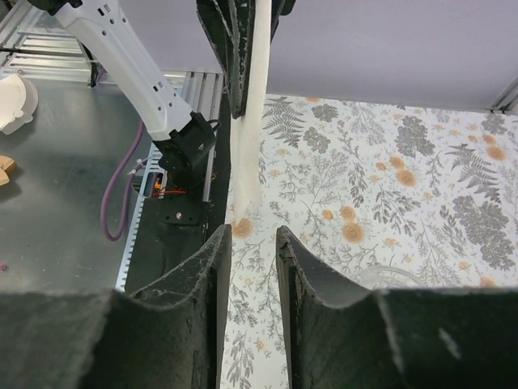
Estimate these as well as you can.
Q1. Give me the fingertip distance to the paper at (245, 127). [centimetres]
A1. 5.5 centimeters

